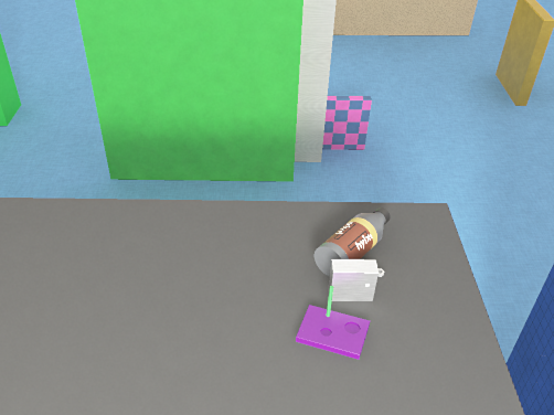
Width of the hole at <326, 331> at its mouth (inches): 0.6
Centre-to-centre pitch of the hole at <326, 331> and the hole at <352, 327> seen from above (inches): 1.6
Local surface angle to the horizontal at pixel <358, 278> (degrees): 89
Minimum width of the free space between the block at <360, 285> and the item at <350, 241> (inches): 0.4
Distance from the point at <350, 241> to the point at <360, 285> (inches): 3.3
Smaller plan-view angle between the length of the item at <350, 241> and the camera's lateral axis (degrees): 51
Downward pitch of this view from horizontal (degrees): 37
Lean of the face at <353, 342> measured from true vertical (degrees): 90
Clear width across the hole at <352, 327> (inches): 0.9
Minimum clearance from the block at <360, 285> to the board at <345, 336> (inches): 1.1
